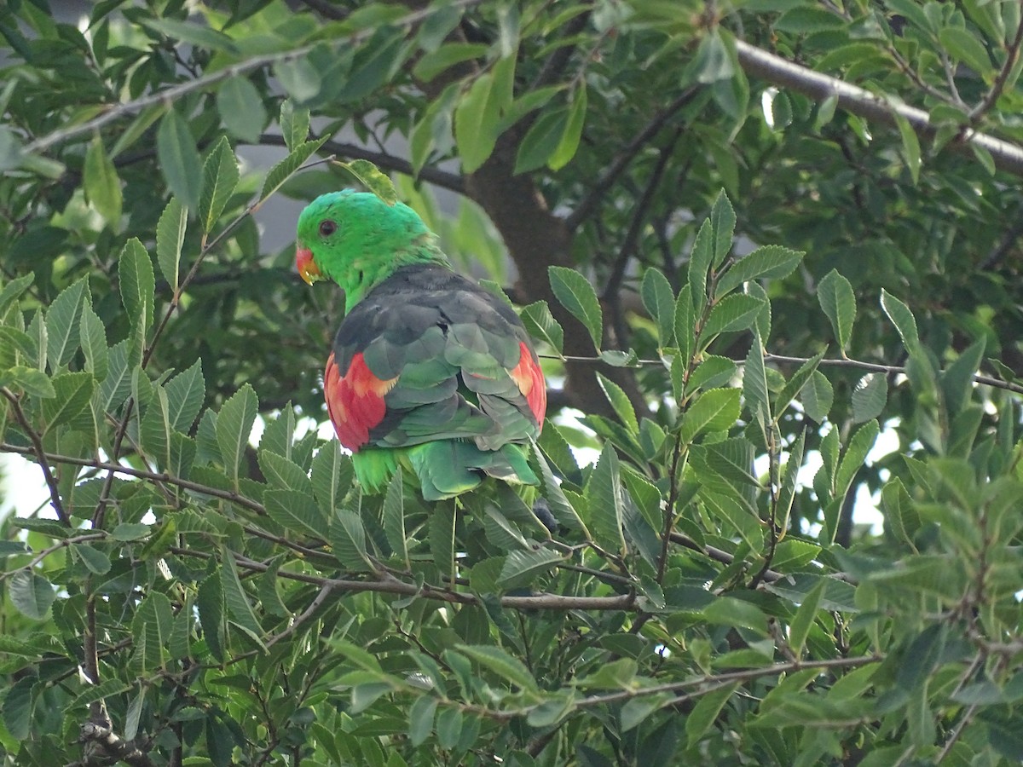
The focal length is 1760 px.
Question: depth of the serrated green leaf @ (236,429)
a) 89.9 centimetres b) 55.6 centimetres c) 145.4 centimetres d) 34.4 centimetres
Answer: a

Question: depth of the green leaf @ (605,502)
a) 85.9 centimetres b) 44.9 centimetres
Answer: a

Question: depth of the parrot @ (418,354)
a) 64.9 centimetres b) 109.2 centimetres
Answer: b

